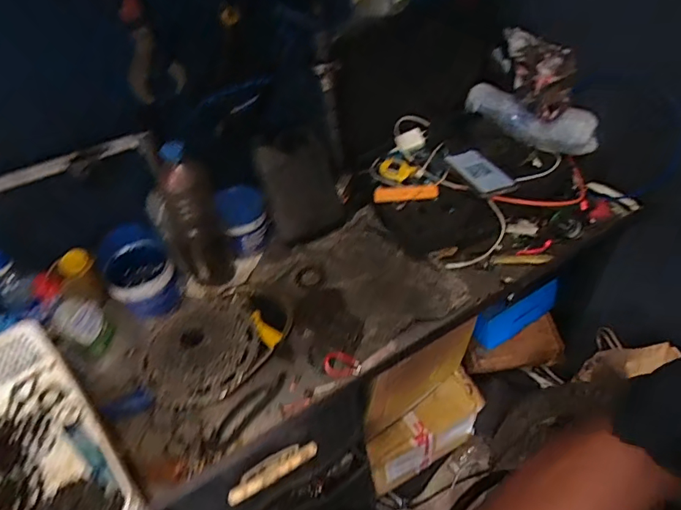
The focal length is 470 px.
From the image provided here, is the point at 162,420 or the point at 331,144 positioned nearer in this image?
the point at 162,420

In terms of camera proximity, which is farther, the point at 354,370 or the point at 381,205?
the point at 381,205

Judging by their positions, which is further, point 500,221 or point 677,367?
point 500,221

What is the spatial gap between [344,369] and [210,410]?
0.193 m

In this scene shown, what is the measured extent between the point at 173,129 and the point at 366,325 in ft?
1.379

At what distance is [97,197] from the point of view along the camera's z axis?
0.725 m

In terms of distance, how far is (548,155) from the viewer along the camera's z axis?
0.869 metres

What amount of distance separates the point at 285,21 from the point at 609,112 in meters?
0.567

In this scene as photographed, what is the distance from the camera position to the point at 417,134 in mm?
948

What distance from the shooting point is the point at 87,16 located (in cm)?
59.5

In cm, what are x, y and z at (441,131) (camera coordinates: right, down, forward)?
(20.3, -24.9, 94.2)

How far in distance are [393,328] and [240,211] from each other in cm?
33.9

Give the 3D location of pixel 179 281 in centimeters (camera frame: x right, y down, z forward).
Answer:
(-27.9, 4.6, 81.3)

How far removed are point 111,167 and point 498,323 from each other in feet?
2.793

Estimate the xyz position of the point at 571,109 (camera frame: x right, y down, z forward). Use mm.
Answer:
(401, -254, 816)

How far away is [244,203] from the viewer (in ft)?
2.745

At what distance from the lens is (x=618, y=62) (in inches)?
30.01

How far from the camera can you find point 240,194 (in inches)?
32.65

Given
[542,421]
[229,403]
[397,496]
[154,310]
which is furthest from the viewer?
[397,496]

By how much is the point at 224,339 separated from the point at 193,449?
0.488 feet

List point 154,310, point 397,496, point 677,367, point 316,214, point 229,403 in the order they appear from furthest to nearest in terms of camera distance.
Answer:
1. point 397,496
2. point 316,214
3. point 154,310
4. point 229,403
5. point 677,367

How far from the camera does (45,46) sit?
0.592m

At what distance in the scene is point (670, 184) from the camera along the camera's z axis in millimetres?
798
